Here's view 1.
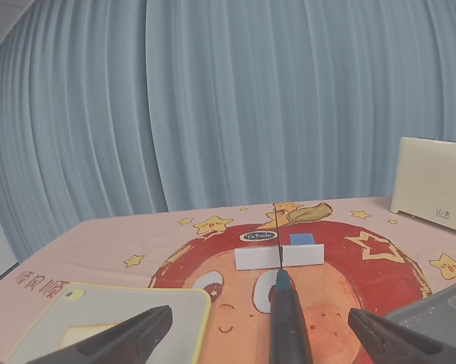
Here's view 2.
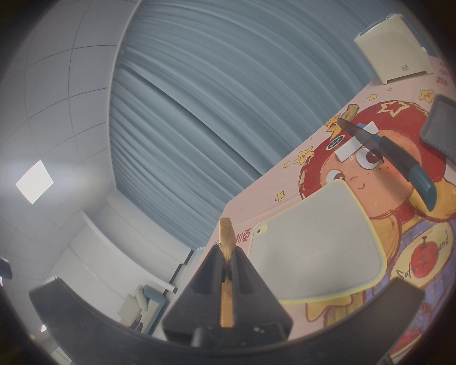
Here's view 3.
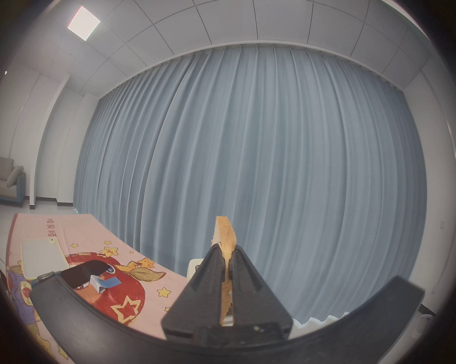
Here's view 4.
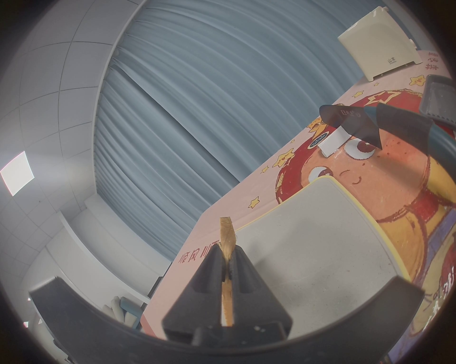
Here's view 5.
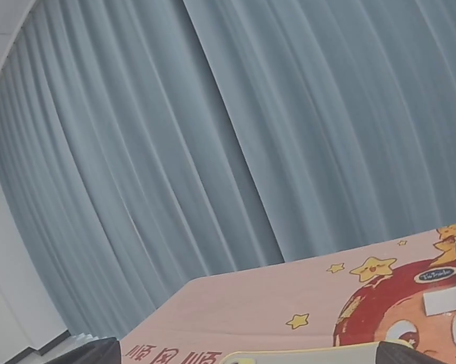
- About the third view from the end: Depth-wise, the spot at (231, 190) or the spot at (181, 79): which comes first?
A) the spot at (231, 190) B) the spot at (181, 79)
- A
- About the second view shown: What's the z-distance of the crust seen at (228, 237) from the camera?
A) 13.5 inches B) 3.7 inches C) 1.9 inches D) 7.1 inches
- B
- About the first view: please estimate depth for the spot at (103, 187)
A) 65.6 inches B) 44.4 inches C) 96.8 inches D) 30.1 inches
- B
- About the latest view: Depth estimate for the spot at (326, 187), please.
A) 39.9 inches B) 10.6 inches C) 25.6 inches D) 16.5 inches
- A
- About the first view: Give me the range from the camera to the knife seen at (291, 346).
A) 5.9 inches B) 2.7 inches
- B
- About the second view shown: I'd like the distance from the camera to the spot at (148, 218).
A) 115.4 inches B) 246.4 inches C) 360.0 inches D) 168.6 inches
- A
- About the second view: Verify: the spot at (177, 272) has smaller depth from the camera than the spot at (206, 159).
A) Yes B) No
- B
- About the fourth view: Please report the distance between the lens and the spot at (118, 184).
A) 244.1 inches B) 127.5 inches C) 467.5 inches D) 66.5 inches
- D
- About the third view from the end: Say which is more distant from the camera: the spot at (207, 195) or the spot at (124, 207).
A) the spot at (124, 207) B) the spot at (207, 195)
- A
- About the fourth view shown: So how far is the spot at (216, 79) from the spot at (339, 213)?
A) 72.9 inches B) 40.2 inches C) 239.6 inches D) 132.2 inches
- B
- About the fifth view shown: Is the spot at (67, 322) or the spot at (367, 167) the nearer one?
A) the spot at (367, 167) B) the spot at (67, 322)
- A
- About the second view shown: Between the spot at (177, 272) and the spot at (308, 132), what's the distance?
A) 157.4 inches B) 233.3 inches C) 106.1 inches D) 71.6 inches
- A
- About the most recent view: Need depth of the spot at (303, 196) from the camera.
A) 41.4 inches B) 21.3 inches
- A
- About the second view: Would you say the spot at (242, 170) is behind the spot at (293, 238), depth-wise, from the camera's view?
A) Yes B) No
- A
